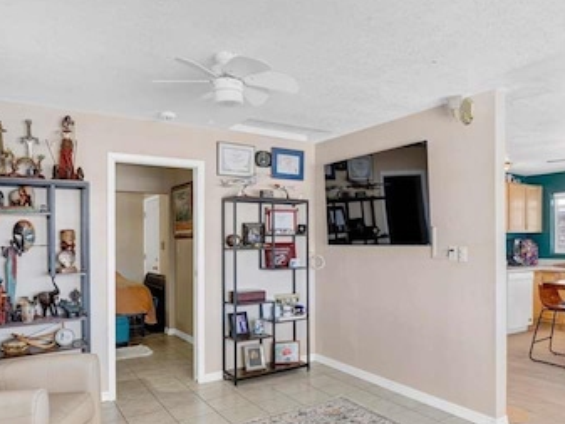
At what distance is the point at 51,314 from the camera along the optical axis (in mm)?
4050

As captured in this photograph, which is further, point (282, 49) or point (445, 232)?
point (445, 232)

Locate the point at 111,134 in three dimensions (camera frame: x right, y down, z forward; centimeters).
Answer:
(-139, -62, 453)

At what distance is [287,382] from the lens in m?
4.49

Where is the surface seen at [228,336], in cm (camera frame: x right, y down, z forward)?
(-49, 120, 471)

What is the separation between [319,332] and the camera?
5232 mm

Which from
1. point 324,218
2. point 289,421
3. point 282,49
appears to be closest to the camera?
point 282,49

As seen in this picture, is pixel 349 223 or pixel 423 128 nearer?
pixel 423 128

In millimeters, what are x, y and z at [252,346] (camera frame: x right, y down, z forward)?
(-278, 1323, 4785)

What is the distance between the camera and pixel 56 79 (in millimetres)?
3627

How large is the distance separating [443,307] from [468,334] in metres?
0.32

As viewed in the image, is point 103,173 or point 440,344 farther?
point 103,173

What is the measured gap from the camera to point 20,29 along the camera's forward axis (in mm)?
2842

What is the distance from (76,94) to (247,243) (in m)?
1.85

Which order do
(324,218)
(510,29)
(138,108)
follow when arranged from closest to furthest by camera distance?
(510,29)
(138,108)
(324,218)

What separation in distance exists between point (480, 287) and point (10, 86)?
11.7ft

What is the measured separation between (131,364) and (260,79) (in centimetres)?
368

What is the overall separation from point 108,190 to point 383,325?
8.66 feet

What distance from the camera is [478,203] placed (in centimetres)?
338

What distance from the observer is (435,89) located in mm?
3387

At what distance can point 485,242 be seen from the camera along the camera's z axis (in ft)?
10.8

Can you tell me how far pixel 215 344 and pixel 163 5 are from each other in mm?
3204

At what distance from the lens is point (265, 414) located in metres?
3.65
